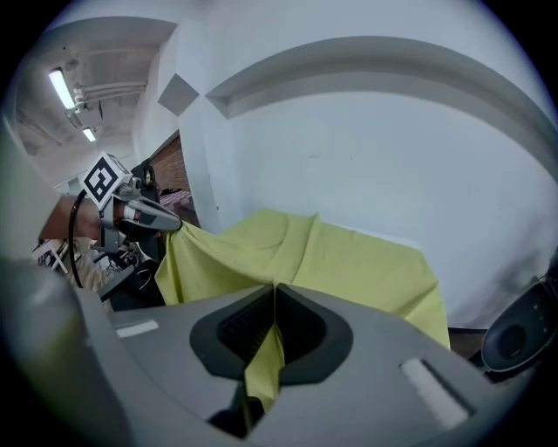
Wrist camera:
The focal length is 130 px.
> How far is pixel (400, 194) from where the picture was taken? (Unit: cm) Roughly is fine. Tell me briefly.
Roughly 44 cm.
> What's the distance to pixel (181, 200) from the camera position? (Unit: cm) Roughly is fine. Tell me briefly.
Approximately 121 cm.
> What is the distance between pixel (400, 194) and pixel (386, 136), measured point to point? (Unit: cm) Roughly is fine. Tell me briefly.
Estimated: 25 cm.
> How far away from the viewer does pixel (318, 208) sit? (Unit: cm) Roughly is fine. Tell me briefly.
Pixel (318, 208) sits about 69 cm away.
